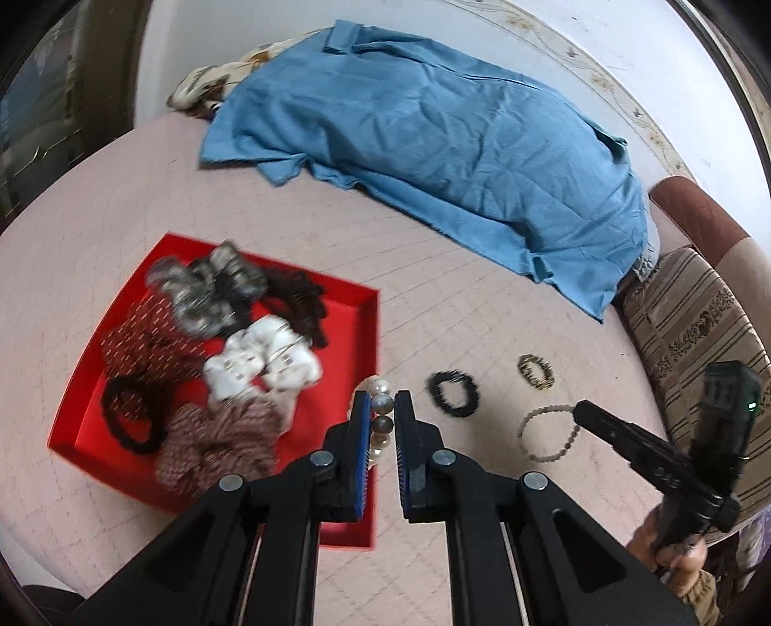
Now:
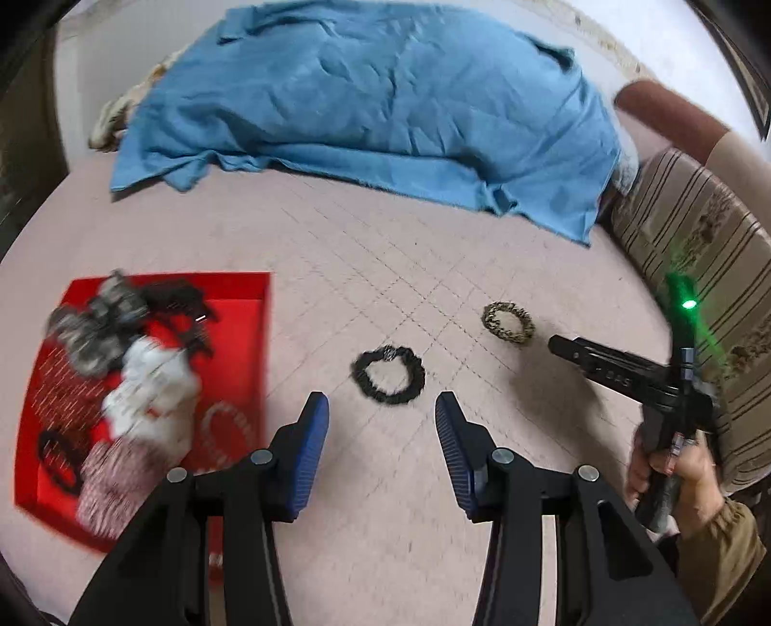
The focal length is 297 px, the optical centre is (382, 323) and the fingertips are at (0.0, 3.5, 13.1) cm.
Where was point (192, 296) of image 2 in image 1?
[314, 291]
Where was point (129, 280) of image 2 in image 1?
[242, 256]
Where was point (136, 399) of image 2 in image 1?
[249, 369]
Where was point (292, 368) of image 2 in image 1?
[383, 373]
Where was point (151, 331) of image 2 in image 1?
[254, 308]
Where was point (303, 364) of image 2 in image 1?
[391, 372]
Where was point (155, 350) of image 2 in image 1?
[288, 331]
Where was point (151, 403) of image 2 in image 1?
[262, 376]
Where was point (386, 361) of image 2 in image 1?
[452, 382]
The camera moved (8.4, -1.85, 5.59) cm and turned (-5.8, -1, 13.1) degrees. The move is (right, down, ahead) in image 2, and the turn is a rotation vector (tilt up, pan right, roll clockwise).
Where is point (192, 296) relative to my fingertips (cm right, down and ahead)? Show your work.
In image 1: (314, 291)
Lens distortion: too large to triangulate
Estimated depth ≈ 19.5 cm
Right of the camera ≈ -14.8 cm
Down from the camera ≈ -2.1 cm
Offset = (right, down, depth) − fingertips = (-14.8, -2.1, 19.5) − (0.0, 3.5, 13.1) = (-14.8, -5.6, 6.4) cm
Would closing now pinch that exact spot? no
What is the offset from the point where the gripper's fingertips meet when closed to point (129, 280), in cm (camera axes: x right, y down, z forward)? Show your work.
In image 1: (242, 256)
Lens distortion: too large to triangulate
Estimated depth ≈ 19.2 cm
Right of the camera ≈ -22.7 cm
Down from the camera ≈ -3.8 cm
Offset = (right, down, depth) − fingertips = (-22.7, -3.8, 19.2) − (0.0, 3.5, 13.1) = (-22.7, -7.3, 6.1) cm
Would closing now pinch that exact spot? no
